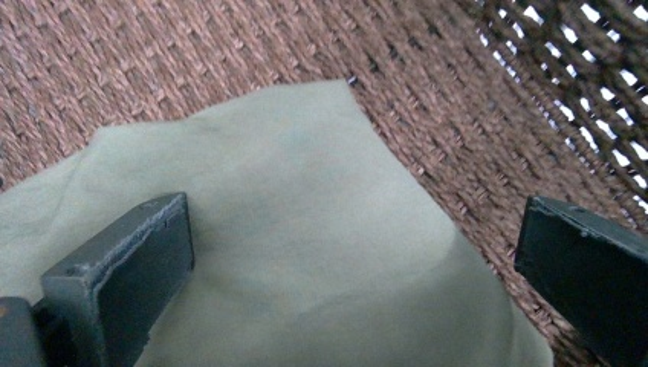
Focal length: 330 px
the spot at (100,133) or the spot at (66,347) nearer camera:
The spot at (66,347).
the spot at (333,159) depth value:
14 cm.
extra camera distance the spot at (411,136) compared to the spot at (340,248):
3 cm.
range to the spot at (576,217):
7 cm.
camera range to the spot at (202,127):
15 cm.
